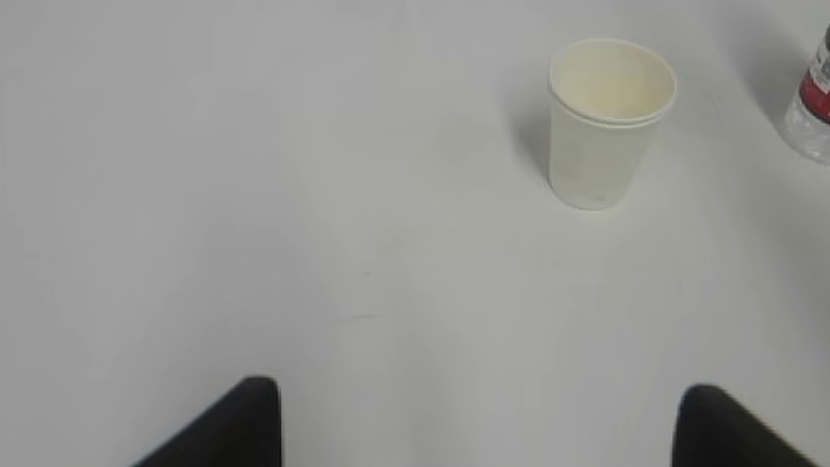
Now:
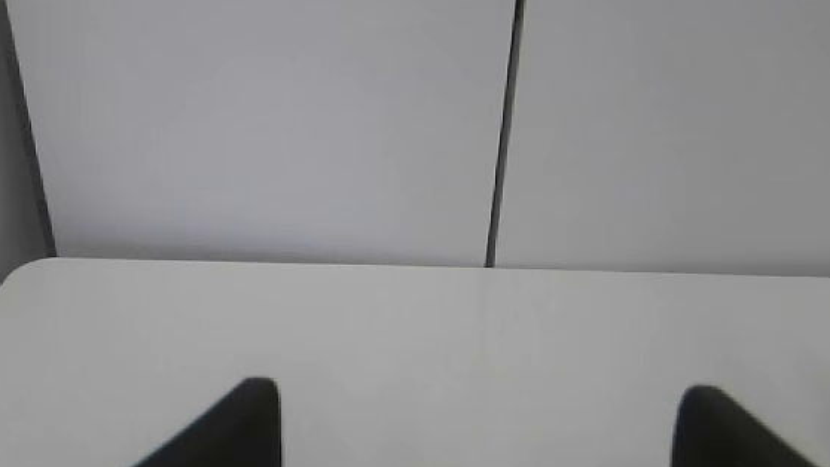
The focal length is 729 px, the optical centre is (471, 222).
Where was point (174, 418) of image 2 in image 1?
[142, 81]
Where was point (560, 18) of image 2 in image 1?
out of view
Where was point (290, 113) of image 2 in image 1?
out of view
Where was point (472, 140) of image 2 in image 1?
out of view
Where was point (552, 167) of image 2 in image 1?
out of view
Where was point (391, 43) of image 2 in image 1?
out of view
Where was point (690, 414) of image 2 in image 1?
on the gripper
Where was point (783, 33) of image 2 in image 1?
out of view
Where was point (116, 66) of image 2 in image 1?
out of view
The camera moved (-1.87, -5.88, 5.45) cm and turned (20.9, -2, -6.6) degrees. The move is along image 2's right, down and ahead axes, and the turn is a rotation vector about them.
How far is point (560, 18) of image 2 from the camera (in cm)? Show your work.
In image 1: out of view, so can't triangulate
Depth by eye ≈ 58.9 cm
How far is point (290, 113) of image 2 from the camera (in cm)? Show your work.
In image 1: out of view, so can't triangulate
Depth by eye ≈ 61.2 cm
